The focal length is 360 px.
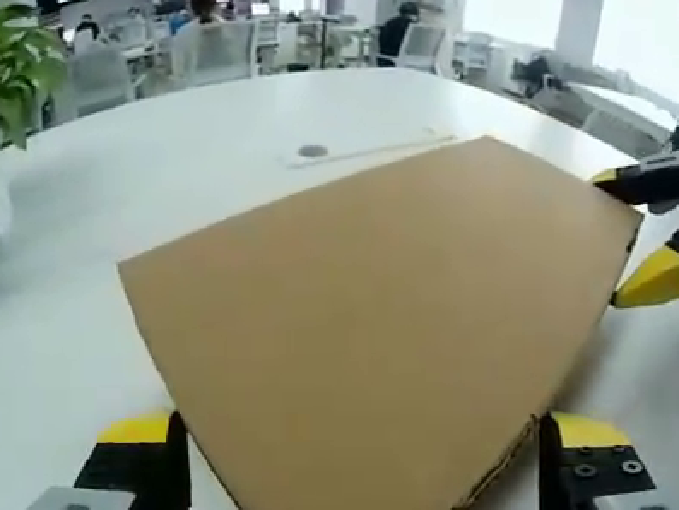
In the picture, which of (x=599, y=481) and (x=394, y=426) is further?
(x=394, y=426)

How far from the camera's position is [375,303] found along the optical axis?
12.8 centimetres

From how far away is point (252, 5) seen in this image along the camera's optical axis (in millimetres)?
2837

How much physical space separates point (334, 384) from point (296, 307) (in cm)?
3.2

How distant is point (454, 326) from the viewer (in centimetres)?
12.2

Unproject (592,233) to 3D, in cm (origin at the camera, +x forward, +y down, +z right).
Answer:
(17.6, -1.4, 14.9)

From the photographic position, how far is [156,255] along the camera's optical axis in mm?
142

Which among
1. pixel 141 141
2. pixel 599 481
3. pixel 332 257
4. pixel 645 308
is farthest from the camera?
pixel 141 141

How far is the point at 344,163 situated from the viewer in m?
0.44

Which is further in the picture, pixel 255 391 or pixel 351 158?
pixel 351 158

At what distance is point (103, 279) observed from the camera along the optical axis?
260 mm

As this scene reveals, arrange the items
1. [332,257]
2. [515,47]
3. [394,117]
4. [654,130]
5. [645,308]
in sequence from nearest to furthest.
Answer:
[332,257] → [645,308] → [394,117] → [654,130] → [515,47]

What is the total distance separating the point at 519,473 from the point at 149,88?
301.9 cm

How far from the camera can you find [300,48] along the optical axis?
4.38 m

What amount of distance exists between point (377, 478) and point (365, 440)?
0.44 inches

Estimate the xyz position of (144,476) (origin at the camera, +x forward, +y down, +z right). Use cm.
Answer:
(6.8, 5.4, -5.0)

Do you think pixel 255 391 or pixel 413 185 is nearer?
pixel 255 391

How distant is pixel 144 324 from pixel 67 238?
29.3 centimetres

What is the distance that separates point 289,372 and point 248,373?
0.01m

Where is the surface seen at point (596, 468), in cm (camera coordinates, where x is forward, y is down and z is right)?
(6.4, 5.5, 6.5)

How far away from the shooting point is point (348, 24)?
3832 millimetres

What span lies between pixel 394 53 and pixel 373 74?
229.4cm

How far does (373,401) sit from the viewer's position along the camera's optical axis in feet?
0.32
